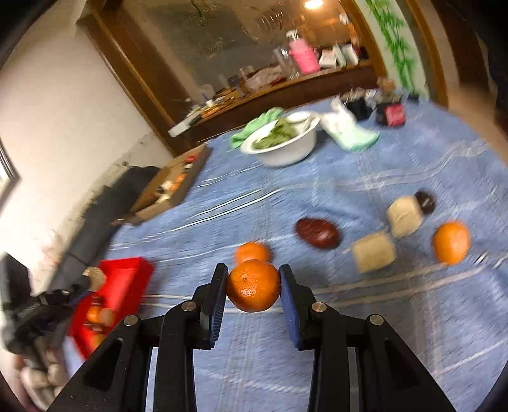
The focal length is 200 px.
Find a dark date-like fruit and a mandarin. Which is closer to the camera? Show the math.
Dark date-like fruit: at (317, 233), depth ≈ 17.1 cm
Mandarin: at (253, 284), depth ≈ 10.1 cm
Depths: 10.1 < 17.1
Closer: mandarin
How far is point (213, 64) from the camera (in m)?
0.887
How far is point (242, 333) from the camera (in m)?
0.159
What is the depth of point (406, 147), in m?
0.205
